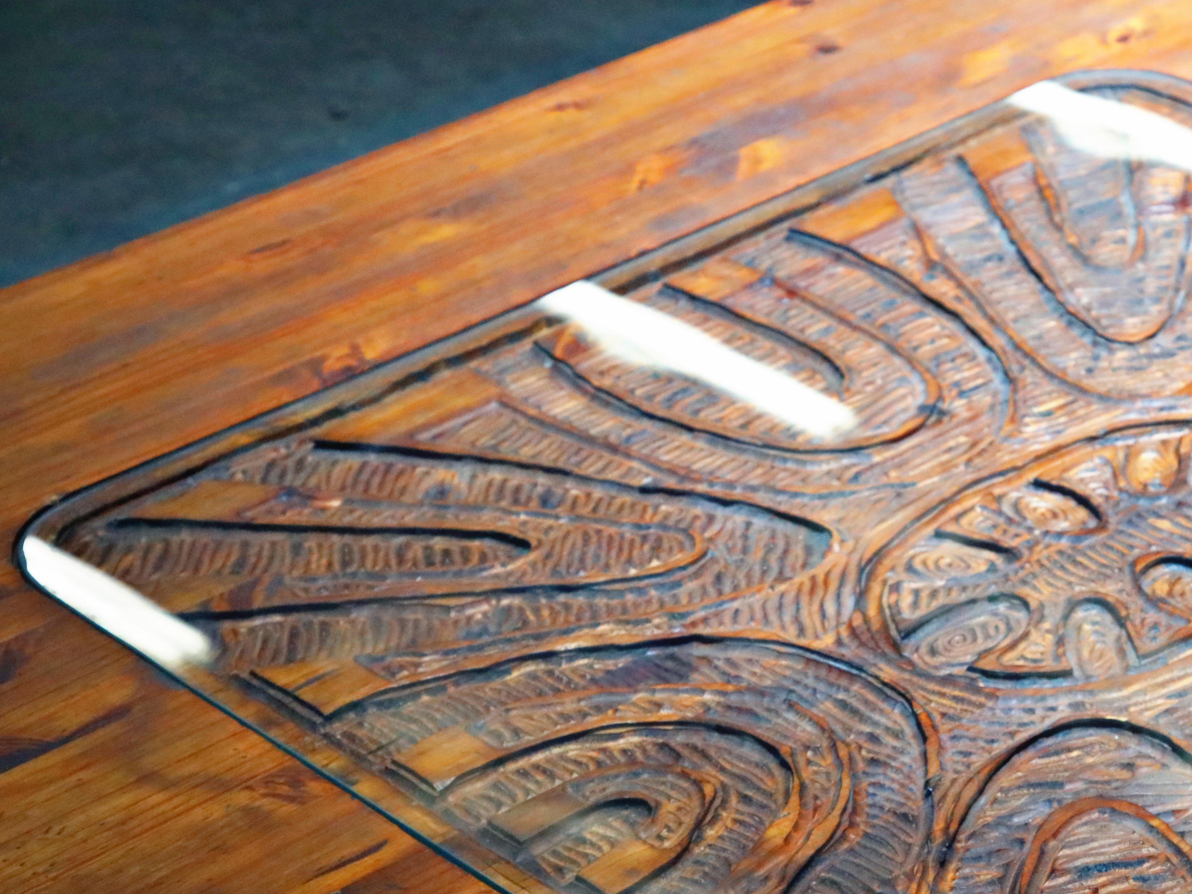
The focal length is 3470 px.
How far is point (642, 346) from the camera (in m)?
1.599
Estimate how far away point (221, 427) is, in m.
1.543
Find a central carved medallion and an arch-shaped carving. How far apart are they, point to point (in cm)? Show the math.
Central carved medallion: pixel (1119, 551), depth ≈ 148.2 cm
Arch-shaped carving: pixel (707, 791), depth ≈ 136.3 cm
Offset in the image plane ≈ 19.1 cm
Depth offset = 148.2 − 136.3 = 11.9 cm
Straight-line distance = √(offset in the image plane² + depth offset²) = √(19.1² + 11.9²) = 22.5 cm
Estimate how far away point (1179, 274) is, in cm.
165.0
